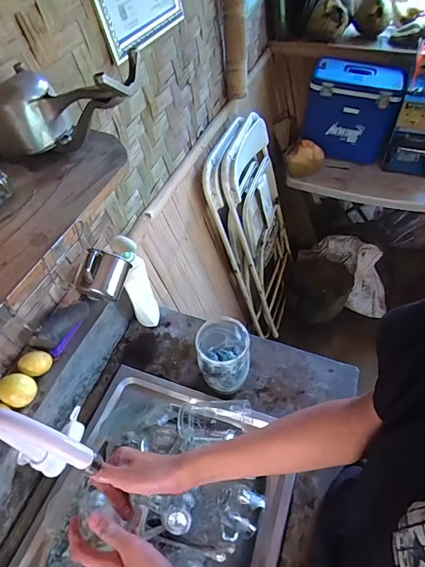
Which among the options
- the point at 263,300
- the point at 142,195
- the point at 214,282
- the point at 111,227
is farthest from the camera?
the point at 263,300

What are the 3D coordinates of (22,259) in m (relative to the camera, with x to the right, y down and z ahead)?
(-0.225, -0.028, 0.434)

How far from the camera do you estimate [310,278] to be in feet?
5.710

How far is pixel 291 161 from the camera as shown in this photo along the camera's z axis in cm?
151.2

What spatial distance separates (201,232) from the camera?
49.48 inches

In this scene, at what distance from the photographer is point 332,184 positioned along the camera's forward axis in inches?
62.72

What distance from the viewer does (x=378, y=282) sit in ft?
5.896

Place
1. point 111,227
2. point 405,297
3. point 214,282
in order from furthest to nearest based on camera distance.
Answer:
1. point 405,297
2. point 214,282
3. point 111,227

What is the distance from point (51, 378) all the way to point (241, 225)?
87.4 cm

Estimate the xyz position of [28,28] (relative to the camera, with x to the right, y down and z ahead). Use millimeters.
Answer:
(-303, -418, 605)

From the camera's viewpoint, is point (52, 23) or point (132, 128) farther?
point (132, 128)

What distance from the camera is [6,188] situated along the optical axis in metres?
0.447

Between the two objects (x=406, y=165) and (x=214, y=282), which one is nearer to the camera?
(x=214, y=282)

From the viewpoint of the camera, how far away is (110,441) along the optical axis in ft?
2.152

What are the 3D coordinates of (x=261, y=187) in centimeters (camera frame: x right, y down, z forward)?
(18.4, -36.3, 138.7)

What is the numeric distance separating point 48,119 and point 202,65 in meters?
0.825

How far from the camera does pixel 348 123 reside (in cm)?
156.9

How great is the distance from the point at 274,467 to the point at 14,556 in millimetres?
503

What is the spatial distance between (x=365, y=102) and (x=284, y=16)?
1.849 feet

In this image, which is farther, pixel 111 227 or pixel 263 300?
pixel 263 300

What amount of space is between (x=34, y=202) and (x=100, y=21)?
475mm

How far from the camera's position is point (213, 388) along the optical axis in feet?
2.464

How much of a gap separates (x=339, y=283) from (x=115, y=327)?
1237mm
